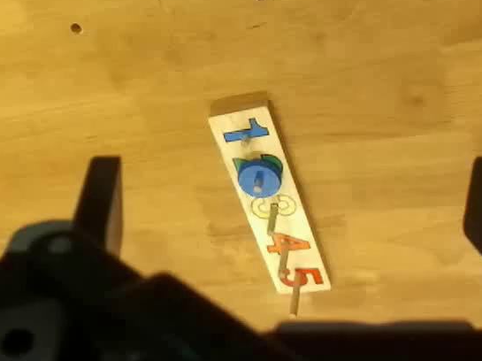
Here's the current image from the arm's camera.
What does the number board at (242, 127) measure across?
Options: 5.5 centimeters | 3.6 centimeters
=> 5.5 centimeters
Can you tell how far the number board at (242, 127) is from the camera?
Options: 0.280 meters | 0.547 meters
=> 0.547 meters
